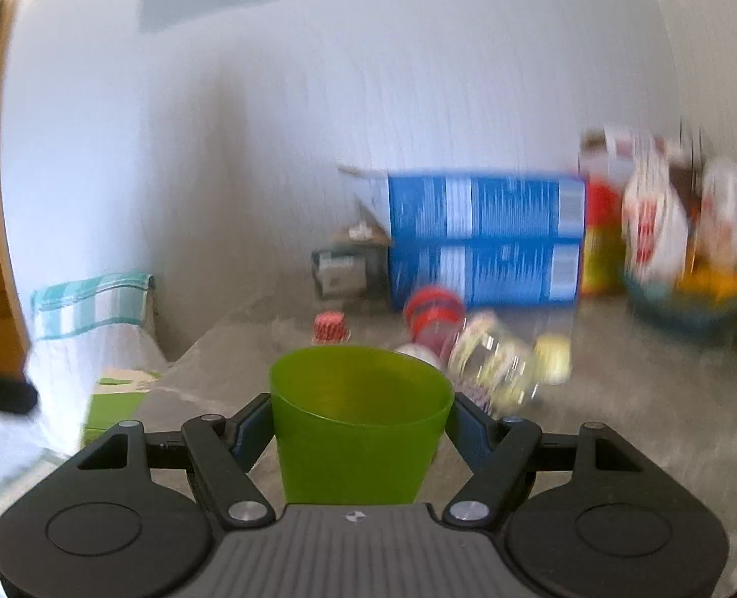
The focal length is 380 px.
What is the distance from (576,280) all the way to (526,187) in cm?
17.3

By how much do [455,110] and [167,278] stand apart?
2.509 feet

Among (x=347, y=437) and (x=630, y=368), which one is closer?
(x=347, y=437)

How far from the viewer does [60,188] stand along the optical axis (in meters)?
0.756

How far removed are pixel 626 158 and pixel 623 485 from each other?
32.02 inches

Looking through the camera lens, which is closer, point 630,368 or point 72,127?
point 630,368

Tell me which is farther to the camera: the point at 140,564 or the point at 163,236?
the point at 163,236

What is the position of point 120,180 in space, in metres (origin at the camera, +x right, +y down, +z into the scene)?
(-0.611, -0.302, 0.757)

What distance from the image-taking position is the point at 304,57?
0.687 m

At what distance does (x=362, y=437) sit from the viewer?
0.105 m

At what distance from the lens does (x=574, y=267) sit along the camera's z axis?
53.7 centimetres

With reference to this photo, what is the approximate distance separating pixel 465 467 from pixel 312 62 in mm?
795

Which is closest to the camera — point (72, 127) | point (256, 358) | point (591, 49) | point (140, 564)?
point (140, 564)

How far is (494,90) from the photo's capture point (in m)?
0.701

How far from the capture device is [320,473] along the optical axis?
0.111 m

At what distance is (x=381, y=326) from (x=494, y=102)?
0.566m

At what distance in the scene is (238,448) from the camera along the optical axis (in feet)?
0.312

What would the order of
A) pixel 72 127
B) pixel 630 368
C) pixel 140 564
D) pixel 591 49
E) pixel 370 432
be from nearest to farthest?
pixel 140 564 → pixel 370 432 → pixel 630 368 → pixel 591 49 → pixel 72 127

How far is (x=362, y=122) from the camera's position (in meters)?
0.730

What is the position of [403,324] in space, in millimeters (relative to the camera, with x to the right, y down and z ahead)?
(48, 35, 517)

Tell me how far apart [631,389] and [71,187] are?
1.224 metres

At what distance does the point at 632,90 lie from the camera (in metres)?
0.671

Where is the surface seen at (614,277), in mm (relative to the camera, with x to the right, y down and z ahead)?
(433, -42, 563)
